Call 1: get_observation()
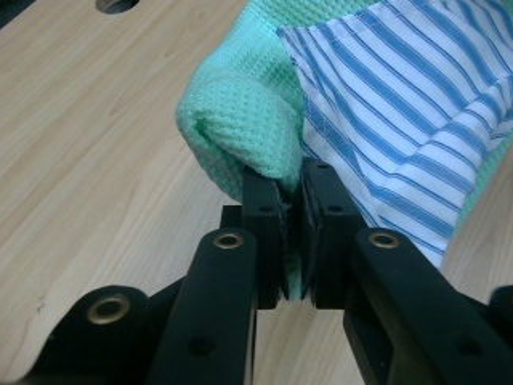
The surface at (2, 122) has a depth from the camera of 30.4 cm.
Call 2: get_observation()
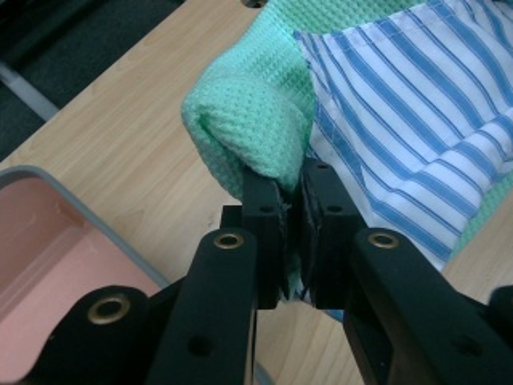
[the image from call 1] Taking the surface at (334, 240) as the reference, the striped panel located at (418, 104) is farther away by 4.0 cm.
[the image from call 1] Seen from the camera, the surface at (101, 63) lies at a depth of 32.5 cm.
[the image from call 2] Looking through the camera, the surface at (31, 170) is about 25.6 cm away.
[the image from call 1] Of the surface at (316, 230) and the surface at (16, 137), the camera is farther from the surface at (16, 137).
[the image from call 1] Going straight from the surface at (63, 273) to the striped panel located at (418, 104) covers 23.7 cm.
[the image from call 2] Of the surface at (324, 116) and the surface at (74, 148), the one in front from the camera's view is the surface at (324, 116).
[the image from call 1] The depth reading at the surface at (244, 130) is 9.4 cm.
